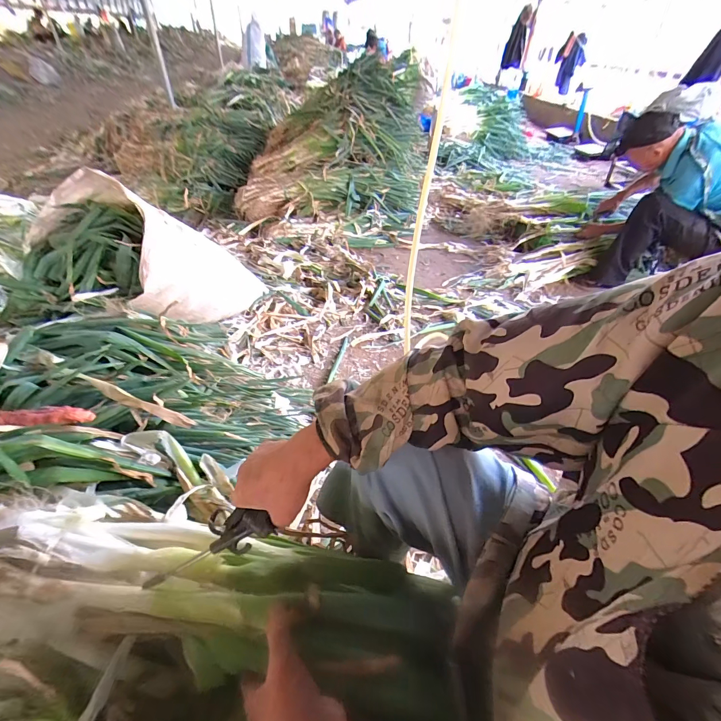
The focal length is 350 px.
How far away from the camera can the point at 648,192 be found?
5.407ft

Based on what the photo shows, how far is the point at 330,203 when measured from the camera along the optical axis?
2153 mm

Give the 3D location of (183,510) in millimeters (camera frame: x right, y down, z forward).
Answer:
(-305, 258, 599)

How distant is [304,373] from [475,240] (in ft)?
4.834

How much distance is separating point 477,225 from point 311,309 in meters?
1.350

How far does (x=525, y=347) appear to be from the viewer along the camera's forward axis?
1.016 ft

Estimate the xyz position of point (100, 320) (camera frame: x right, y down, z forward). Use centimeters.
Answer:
(-64.6, -10.1, 86.3)

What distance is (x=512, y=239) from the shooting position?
6.672ft

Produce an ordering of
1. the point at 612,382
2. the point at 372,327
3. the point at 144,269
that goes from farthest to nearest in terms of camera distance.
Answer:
1. the point at 372,327
2. the point at 144,269
3. the point at 612,382

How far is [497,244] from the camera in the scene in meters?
2.070

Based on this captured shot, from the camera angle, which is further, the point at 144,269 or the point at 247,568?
the point at 144,269

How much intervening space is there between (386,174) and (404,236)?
0.385 metres

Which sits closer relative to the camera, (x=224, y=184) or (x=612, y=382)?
(x=612, y=382)

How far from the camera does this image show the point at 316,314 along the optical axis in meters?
1.546

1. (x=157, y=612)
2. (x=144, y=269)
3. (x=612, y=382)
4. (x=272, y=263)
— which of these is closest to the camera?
(x=612, y=382)

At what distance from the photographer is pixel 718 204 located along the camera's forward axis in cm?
141.1

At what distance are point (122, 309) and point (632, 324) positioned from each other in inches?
41.38

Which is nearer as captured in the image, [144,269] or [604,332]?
[604,332]

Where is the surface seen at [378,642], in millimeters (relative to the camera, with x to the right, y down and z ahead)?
(20, 319, 392)

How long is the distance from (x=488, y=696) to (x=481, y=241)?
2.183 m

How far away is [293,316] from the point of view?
1.518 m

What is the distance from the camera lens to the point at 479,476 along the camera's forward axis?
0.446 meters

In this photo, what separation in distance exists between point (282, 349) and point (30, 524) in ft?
3.041
